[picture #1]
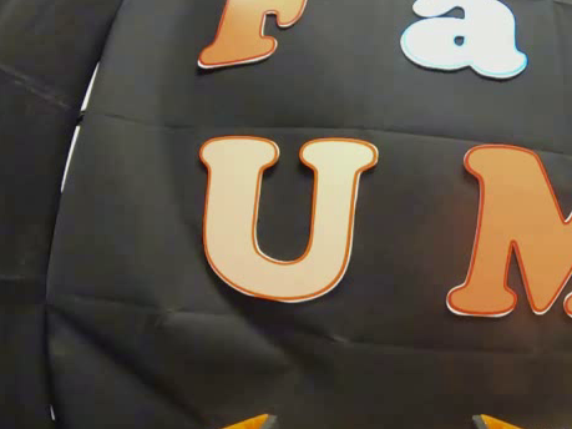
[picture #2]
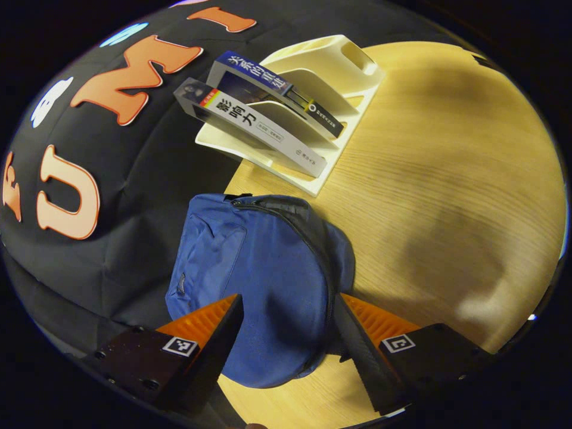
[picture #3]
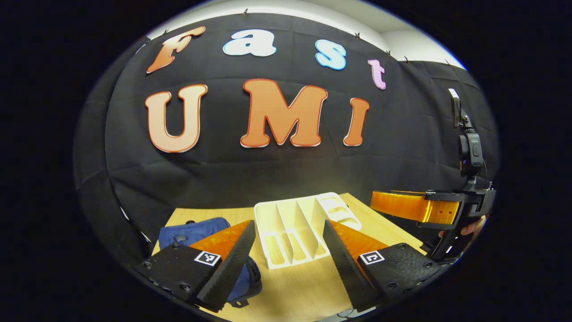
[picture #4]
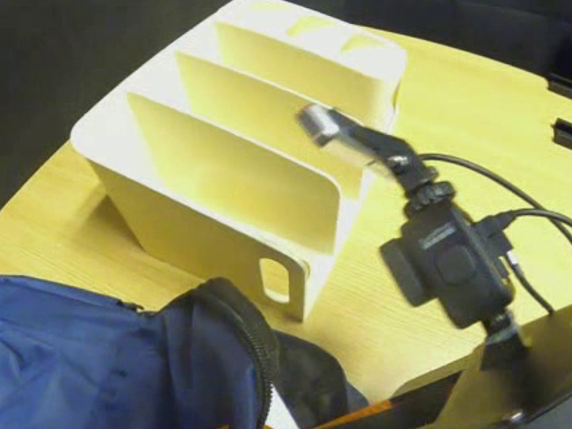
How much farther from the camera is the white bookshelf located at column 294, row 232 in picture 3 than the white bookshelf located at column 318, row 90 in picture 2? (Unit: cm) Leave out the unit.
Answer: 32.3
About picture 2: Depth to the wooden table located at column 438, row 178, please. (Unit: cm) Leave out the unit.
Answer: 15.4
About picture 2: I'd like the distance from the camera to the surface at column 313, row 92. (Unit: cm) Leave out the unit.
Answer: 26.0
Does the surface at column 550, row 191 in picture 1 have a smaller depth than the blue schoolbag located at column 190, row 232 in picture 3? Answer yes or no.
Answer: no
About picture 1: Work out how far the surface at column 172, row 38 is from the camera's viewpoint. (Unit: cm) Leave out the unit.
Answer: 78.4
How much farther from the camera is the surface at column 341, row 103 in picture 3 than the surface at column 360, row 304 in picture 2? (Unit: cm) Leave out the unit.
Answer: 50.9
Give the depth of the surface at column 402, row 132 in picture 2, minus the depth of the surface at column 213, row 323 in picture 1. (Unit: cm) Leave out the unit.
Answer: -53.6
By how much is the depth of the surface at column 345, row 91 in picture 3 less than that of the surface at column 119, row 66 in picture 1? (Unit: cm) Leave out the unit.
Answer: 19.5
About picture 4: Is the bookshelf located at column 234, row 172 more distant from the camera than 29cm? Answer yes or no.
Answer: yes
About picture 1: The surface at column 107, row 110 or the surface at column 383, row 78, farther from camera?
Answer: surface at column 107, row 110
